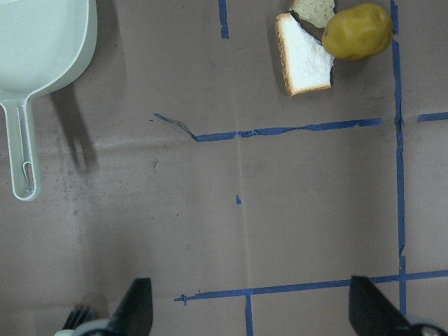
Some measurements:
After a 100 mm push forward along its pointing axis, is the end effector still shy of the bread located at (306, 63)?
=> Yep
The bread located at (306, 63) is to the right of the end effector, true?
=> Yep
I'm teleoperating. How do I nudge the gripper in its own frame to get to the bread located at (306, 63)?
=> Right by 98 mm / up by 167 mm / forward by 302 mm
